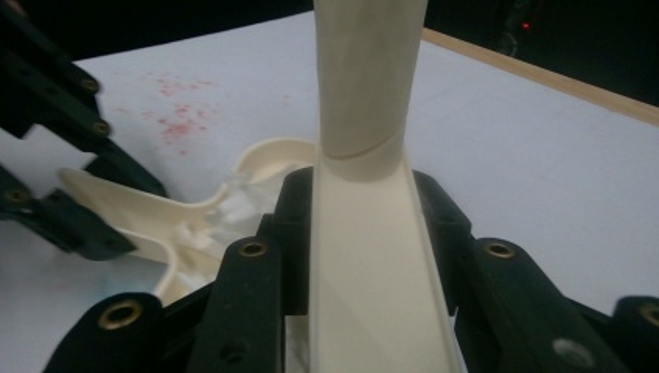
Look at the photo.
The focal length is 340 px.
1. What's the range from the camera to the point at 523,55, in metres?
I'd estimate 1.685 m.
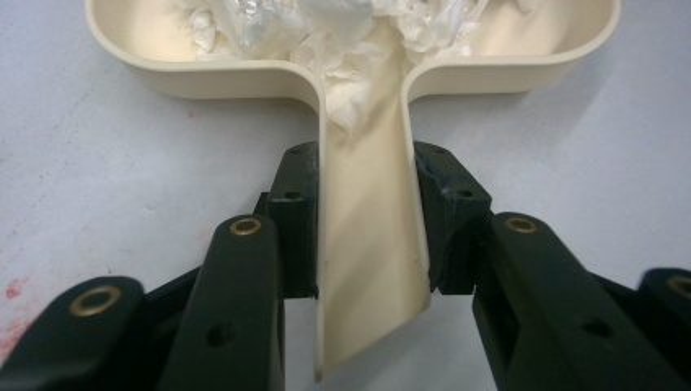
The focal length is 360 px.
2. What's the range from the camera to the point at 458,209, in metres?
I'd estimate 0.076 m.
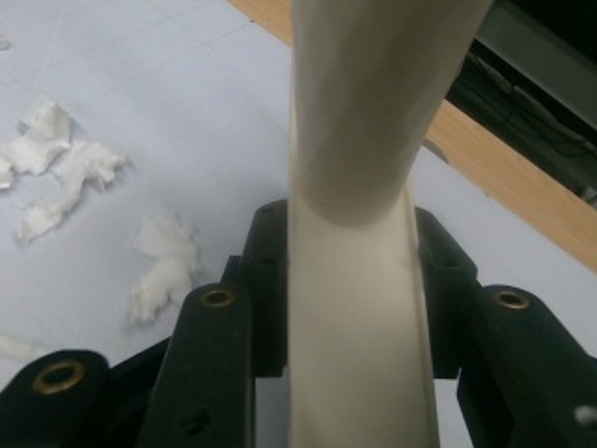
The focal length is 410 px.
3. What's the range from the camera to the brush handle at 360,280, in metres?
I'd estimate 0.083 m.
